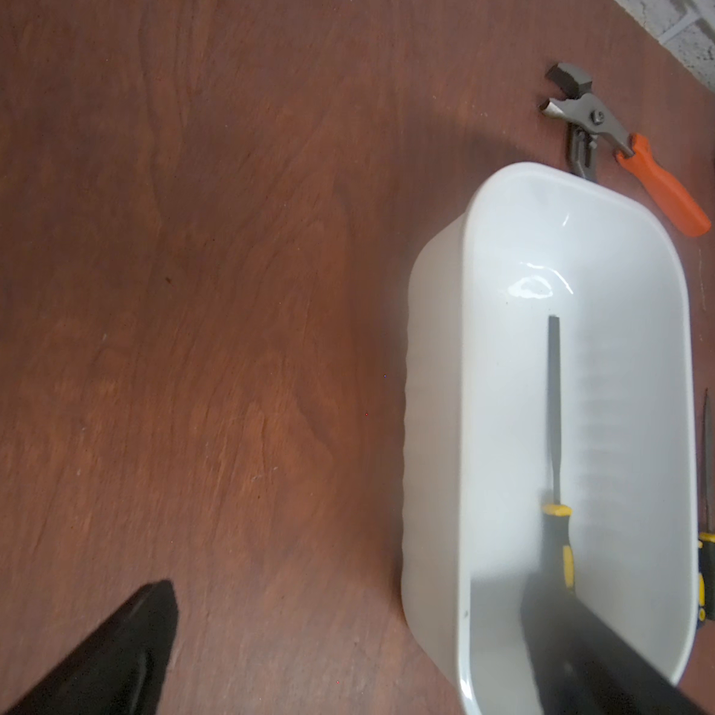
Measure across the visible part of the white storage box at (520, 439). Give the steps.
True size ≈ 16.5 cm
Endpoints: (405, 439), (694, 439)
Size in pixels = 694 - 405 = 289 px
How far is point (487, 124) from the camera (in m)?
0.277
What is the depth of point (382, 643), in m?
0.215
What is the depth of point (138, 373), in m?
0.177
